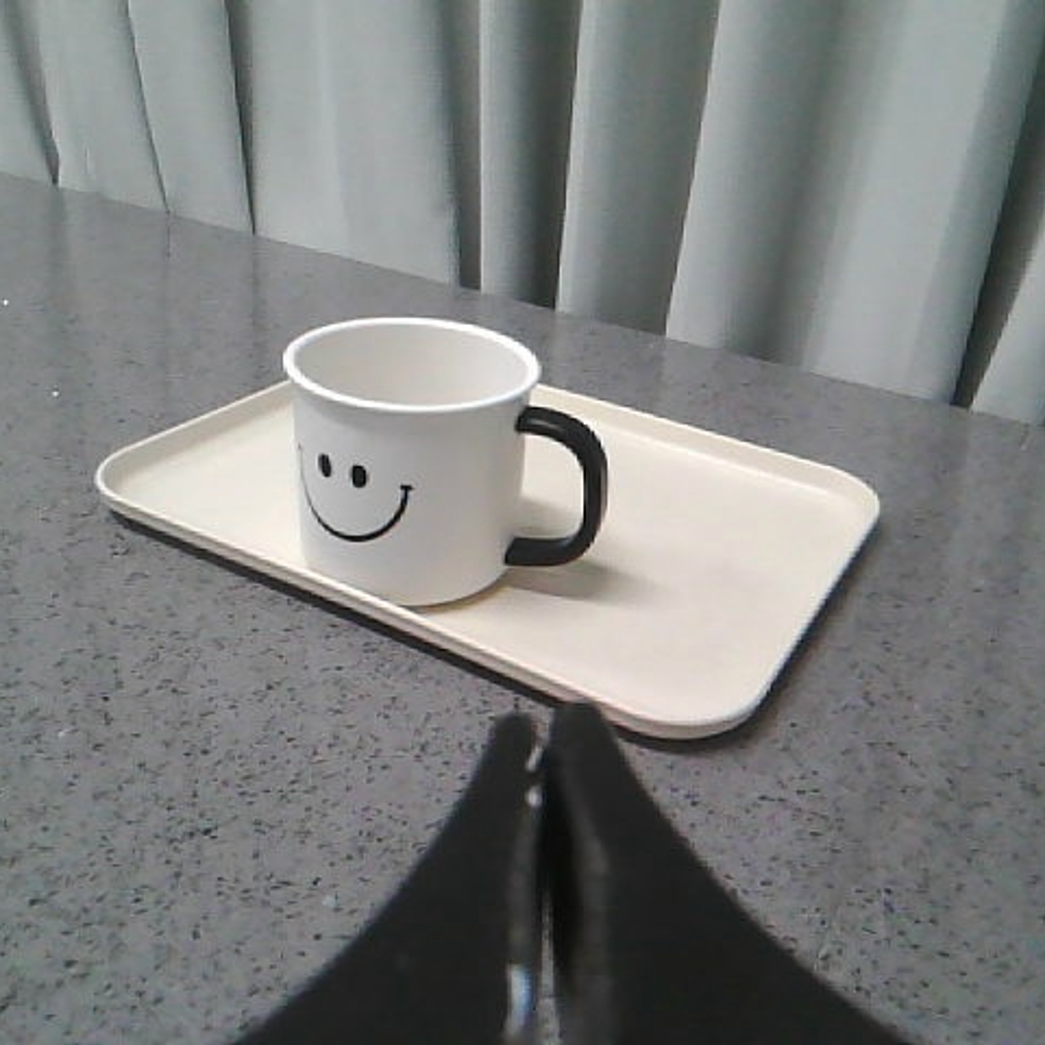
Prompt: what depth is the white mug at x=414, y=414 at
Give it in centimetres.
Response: About 35.8cm.

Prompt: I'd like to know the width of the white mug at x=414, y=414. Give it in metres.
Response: About 0.109m.

